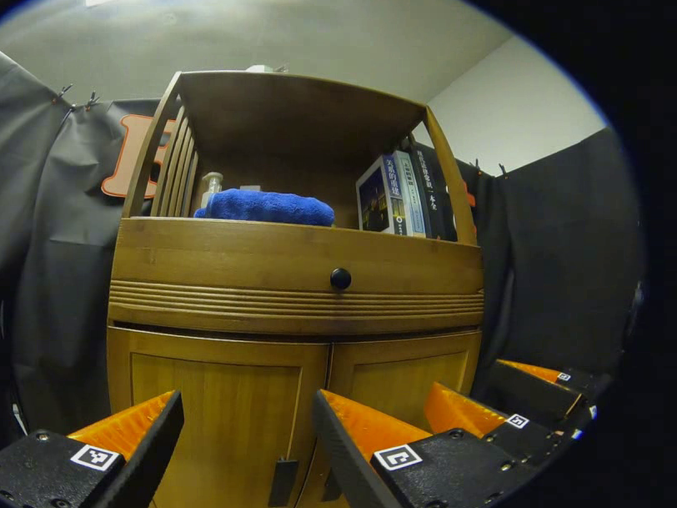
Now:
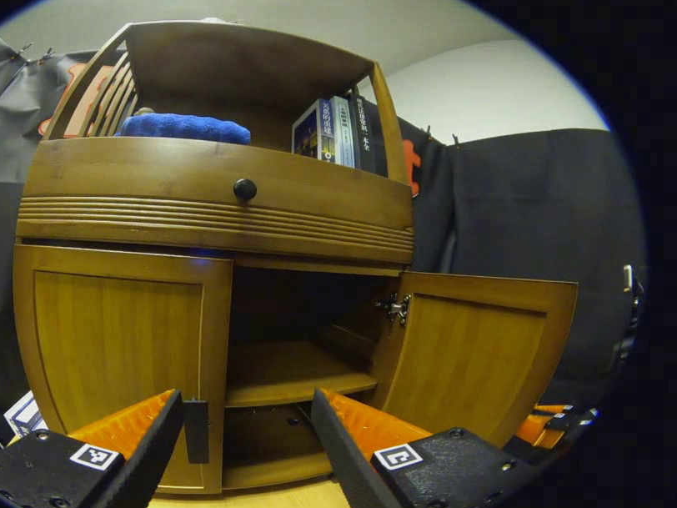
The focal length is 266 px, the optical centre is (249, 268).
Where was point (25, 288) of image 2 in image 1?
[119, 367]
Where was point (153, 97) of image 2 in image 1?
[213, 153]
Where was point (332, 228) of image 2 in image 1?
[415, 304]
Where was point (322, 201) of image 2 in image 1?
[406, 279]
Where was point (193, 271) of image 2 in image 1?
[293, 356]
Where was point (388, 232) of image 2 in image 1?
[462, 298]
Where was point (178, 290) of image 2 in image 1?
[277, 372]
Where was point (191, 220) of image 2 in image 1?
[289, 310]
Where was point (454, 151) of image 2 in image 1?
[503, 182]
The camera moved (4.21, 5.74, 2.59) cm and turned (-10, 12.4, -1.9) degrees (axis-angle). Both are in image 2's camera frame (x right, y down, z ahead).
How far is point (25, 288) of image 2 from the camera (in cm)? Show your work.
Same point in image 1: (119, 367)
Lens distortion: too large to triangulate
Depth by eye ≈ 23.0 cm
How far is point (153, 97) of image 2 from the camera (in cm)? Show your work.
Same point in image 1: (213, 153)
Lens distortion: too large to triangulate
Depth by eye ≈ 60.9 cm
